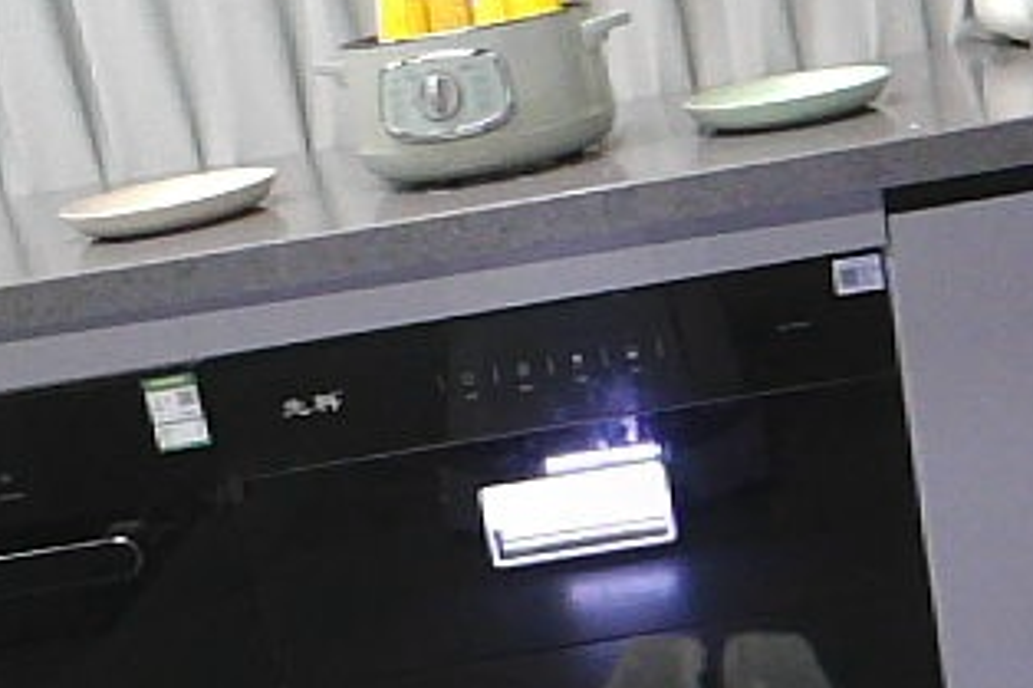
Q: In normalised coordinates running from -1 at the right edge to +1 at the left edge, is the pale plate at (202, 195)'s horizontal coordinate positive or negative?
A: positive
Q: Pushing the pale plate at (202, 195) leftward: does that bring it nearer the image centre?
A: no
